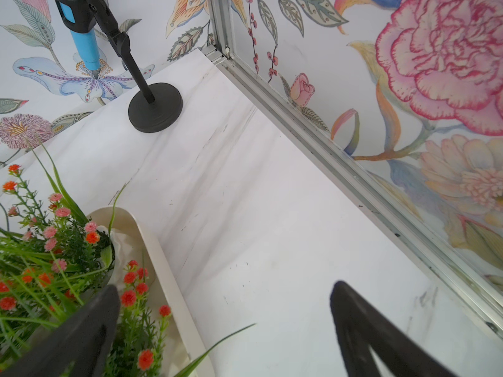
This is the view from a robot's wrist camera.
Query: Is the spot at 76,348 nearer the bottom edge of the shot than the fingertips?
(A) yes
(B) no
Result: A
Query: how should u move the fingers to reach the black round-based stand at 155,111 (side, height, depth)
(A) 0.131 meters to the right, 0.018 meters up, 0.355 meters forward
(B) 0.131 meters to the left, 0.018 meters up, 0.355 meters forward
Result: B
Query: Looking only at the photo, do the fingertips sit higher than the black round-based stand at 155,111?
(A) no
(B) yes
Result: A
